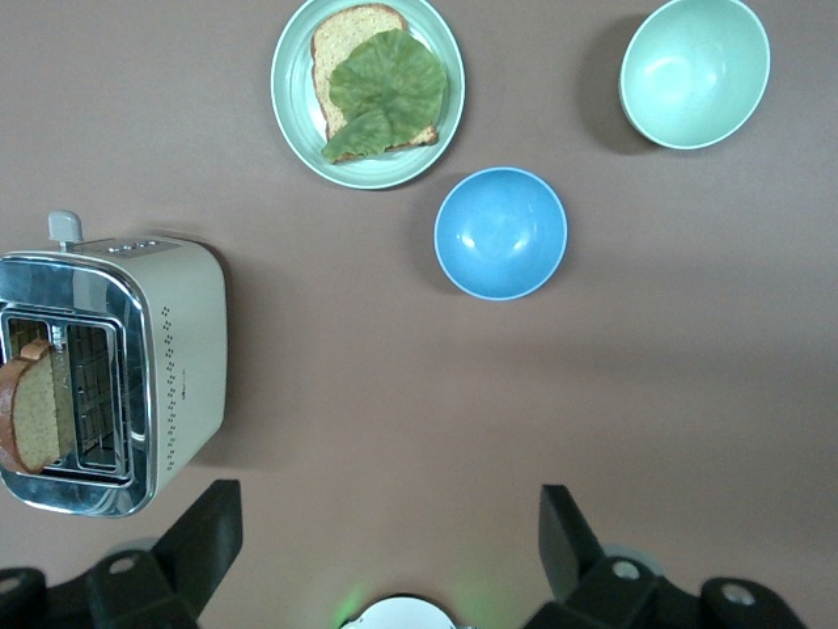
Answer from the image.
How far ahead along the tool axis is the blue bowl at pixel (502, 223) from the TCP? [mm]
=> 400 millimeters
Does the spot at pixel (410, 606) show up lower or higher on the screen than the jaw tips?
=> lower
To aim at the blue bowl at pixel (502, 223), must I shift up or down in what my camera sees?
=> up
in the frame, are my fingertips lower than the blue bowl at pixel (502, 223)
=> yes
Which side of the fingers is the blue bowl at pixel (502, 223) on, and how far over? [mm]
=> right 95 millimeters
